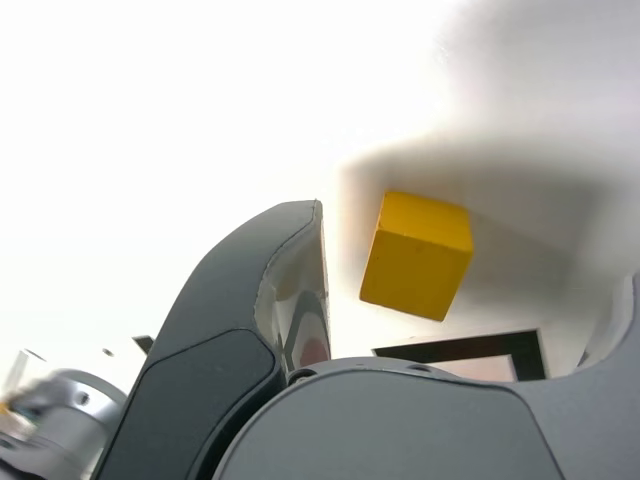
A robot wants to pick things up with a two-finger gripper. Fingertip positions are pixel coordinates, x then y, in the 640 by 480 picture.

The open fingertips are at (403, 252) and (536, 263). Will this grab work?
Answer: No

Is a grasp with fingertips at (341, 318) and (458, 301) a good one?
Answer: No

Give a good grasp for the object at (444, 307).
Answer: [[352, 226], [477, 258]]

